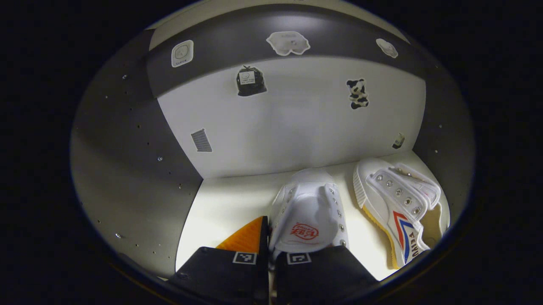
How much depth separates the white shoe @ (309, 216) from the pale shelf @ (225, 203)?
9.8 cm.
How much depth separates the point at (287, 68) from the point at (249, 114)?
4.3 cm.
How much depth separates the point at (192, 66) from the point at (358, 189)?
3.6 cm.
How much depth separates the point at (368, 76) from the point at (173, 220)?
2.6 cm.
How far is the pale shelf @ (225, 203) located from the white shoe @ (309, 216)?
15.1 cm.
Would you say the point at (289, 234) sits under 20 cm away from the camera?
Yes.
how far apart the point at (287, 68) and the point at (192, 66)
12.4 cm.
